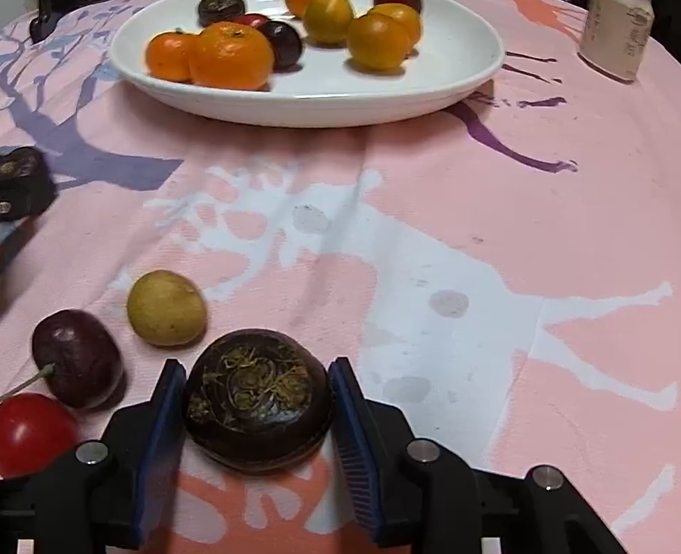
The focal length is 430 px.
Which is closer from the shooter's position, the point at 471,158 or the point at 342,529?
the point at 342,529

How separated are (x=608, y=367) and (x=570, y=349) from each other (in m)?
0.019

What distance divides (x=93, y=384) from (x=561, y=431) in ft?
0.481

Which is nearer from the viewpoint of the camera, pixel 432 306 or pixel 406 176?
pixel 432 306

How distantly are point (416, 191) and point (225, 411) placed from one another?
12.8 cm

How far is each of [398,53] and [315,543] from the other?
0.246m

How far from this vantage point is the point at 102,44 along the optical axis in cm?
29.0

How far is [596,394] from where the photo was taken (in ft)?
0.430

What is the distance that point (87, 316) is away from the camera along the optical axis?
114mm

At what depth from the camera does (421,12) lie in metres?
0.291

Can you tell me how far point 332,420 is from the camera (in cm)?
11.0

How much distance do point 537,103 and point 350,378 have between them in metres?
0.240

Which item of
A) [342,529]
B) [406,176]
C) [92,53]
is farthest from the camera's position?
[92,53]

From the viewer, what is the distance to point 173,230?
0.166m

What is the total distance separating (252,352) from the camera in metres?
0.109

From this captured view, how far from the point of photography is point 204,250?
0.527ft

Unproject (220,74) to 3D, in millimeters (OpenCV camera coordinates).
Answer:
(-58, -104, 197)

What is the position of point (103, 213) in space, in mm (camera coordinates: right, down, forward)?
(-105, -28, 170)

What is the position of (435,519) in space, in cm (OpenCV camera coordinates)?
(1.8, 4.0, 6.3)

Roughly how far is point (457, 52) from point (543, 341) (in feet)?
0.702

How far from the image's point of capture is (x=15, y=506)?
2.11 inches

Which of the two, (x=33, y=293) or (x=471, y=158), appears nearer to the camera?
(x=33, y=293)

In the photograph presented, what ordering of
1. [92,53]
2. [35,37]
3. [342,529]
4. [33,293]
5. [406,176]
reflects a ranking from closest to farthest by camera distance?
[342,529] < [33,293] < [406,176] < [92,53] < [35,37]
